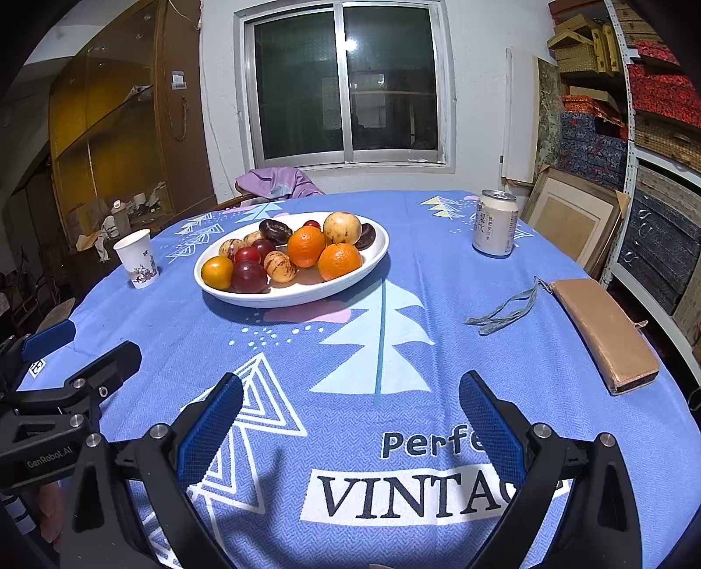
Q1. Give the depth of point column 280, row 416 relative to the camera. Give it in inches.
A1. 6.9 in

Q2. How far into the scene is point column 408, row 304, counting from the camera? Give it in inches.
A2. 10.8 in

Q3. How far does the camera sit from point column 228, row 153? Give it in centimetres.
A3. 126.5 cm

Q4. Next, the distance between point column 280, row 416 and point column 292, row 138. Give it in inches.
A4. 63.2 in

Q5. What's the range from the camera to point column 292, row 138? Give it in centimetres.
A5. 137.0 cm

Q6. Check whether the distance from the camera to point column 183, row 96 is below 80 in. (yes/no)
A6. yes

